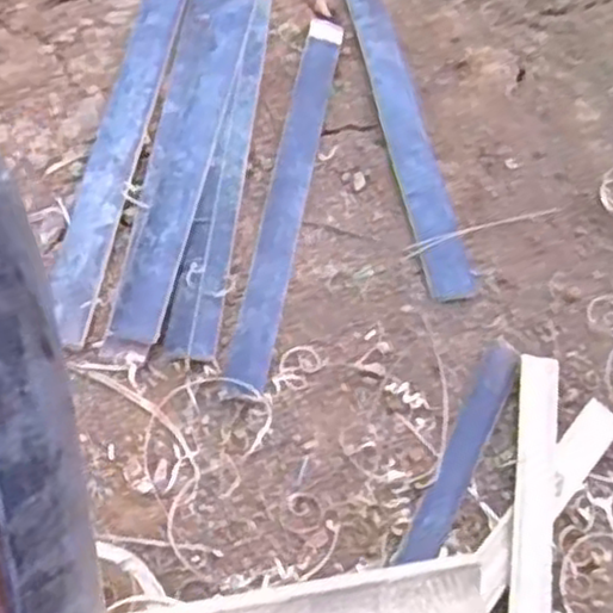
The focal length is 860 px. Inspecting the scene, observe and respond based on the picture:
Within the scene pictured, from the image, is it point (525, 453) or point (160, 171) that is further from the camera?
point (160, 171)

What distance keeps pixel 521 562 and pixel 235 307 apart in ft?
0.81

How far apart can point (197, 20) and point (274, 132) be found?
0.13m

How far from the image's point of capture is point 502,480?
56.8 centimetres

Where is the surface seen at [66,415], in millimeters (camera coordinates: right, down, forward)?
(-70, 32, 251)

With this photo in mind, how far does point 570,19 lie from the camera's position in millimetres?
769

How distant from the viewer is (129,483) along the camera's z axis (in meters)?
0.55

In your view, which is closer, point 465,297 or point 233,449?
point 233,449

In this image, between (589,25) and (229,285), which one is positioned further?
(589,25)

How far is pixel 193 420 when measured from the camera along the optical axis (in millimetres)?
573

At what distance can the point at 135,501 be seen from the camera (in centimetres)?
54.7

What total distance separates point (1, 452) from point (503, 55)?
63.3cm

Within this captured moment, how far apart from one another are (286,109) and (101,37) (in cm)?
17.5

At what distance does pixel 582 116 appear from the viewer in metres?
0.72

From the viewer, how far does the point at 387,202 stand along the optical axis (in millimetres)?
661

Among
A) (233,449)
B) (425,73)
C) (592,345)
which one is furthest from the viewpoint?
(425,73)

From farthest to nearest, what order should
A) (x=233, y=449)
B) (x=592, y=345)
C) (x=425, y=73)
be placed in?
1. (x=425, y=73)
2. (x=592, y=345)
3. (x=233, y=449)

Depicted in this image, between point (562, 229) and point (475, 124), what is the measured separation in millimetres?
117

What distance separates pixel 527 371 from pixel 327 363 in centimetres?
13.5

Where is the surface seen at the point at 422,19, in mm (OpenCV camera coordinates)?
(103, -254, 756)

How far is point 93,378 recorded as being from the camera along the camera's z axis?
1.906 ft

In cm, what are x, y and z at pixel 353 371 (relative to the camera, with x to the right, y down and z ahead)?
(3.2, 4.4, 59.1)

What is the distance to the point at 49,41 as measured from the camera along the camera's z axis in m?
0.73
